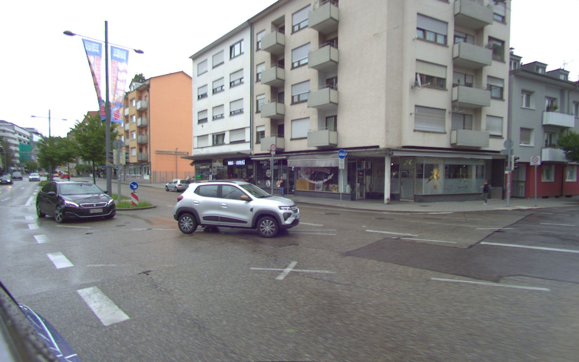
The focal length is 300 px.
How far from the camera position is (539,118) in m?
25.3

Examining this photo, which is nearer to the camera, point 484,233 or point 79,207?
point 484,233

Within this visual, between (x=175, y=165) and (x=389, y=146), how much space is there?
43691 millimetres

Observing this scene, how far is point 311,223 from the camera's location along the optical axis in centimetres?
1100

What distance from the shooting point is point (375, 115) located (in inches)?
765

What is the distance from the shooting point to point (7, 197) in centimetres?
2689

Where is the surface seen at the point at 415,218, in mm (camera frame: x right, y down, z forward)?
(5749, 1631, 13244)

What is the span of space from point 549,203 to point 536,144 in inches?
231

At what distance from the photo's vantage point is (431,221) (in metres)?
11.8

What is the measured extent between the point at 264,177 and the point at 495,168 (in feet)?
66.0

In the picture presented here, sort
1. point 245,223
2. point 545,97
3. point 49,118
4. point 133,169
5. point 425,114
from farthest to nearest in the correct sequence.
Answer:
point 133,169
point 49,118
point 545,97
point 425,114
point 245,223

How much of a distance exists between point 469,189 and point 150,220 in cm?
2189

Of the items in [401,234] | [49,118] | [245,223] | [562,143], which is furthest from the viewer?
[49,118]

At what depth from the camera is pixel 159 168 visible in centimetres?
5200

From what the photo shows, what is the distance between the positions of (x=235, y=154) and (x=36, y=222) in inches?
732

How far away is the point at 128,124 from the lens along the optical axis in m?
56.2

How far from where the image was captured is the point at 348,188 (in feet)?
70.7

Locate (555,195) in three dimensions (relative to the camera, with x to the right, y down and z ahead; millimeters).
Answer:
(24412, 1379, 27162)

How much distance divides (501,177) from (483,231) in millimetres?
18984

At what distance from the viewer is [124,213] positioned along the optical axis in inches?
544

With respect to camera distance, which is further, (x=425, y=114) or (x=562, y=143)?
(x=562, y=143)

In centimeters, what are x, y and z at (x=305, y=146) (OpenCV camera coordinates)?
(167, -257, 2404)

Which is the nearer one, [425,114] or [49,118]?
[425,114]
